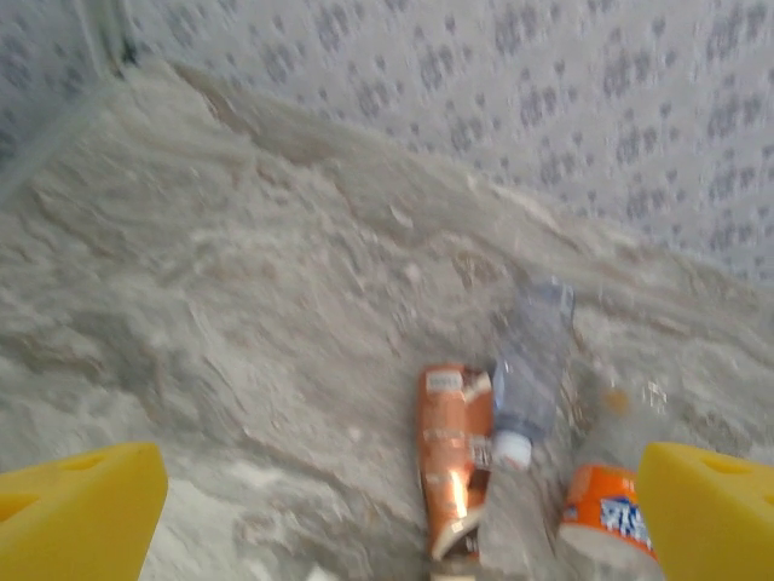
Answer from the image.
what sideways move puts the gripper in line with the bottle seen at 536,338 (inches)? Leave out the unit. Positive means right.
4.8

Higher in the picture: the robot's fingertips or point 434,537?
the robot's fingertips

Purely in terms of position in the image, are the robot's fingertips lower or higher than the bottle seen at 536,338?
lower

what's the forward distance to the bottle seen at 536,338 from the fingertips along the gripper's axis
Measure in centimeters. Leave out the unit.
29.7

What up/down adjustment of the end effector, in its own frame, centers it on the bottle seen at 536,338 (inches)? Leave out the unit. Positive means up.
-5.8

